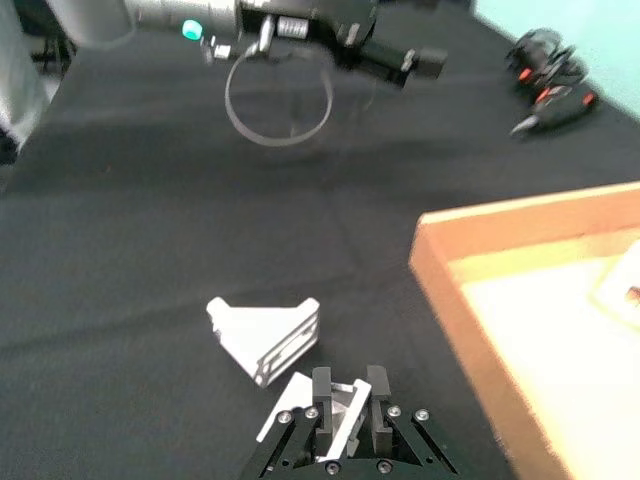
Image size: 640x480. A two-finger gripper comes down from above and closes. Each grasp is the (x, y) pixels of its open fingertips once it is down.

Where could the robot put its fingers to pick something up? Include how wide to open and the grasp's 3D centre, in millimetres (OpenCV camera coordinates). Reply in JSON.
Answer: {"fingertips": [[202, 329], [325, 362]], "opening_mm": 69, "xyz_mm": [-30, 56, 208]}

